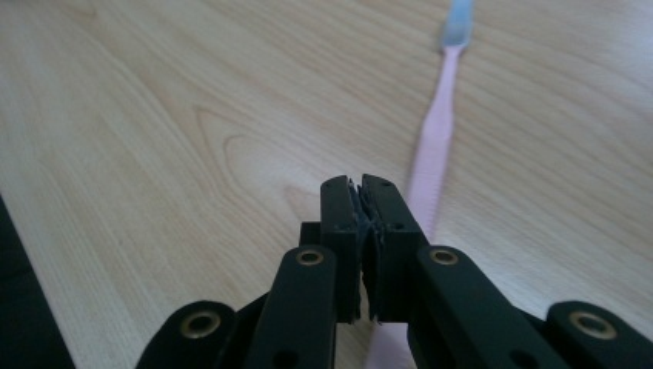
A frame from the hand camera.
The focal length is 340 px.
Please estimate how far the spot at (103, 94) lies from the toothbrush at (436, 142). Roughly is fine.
It comes to 19 cm.
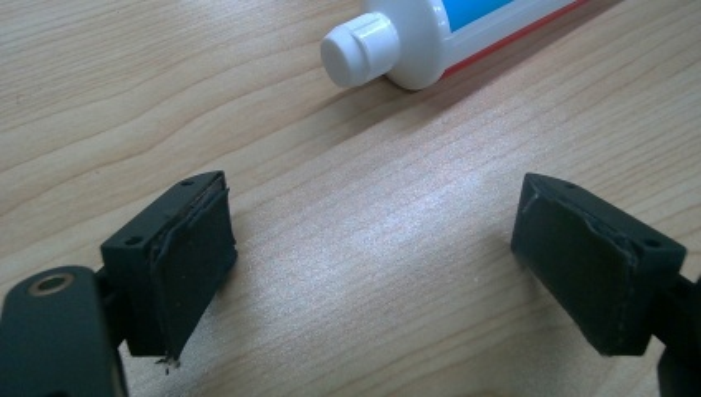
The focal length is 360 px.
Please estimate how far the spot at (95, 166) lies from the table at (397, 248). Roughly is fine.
It comes to 10 cm.
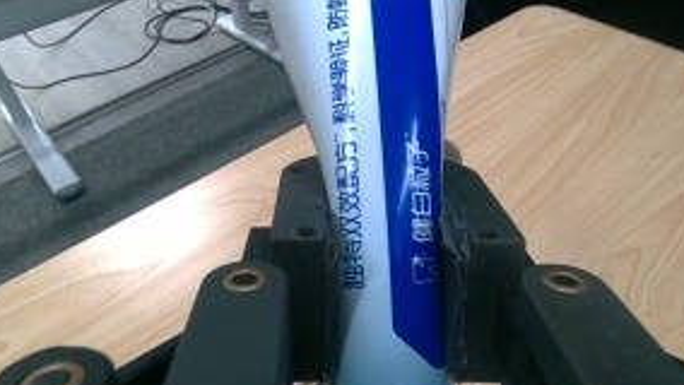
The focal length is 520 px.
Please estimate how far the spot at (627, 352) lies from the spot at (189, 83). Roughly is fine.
It comes to 160 cm.
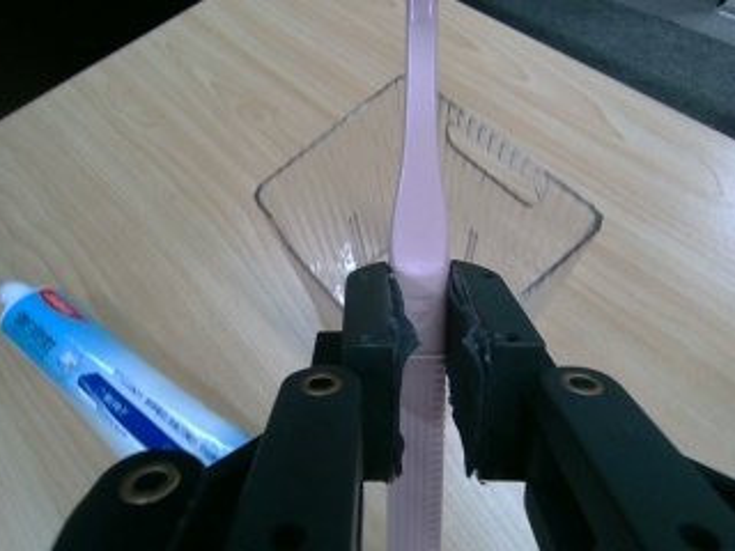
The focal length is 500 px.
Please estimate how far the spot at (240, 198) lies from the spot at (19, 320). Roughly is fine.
It comes to 15 cm.
